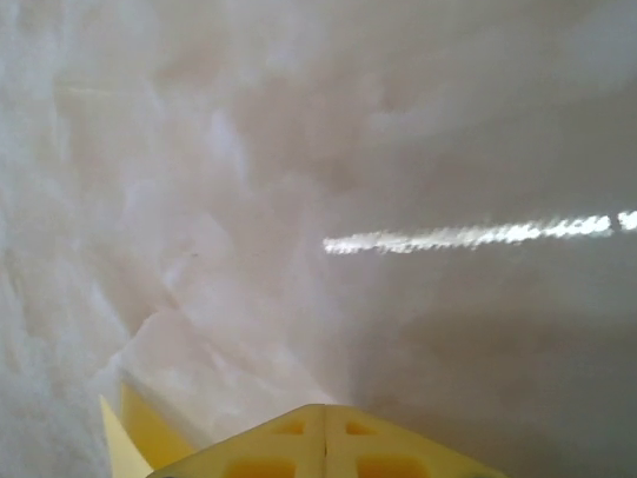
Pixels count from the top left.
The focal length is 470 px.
ok so the point at (239, 389) and the point at (537, 80), which one is further away from the camera in this shot
the point at (239, 389)
Depth reading at the point at (318, 117)?
It's about 0.089 m away.
Along the viewing direction, how far away is the point at (75, 147)?
0.144 m, roughly.
Does the point at (632, 345) lie beyond 0.1 m of the camera? Answer yes or no.
No
is the point at (479, 312) nearer to camera compared to the point at (115, 45)
Answer yes or no.
Yes
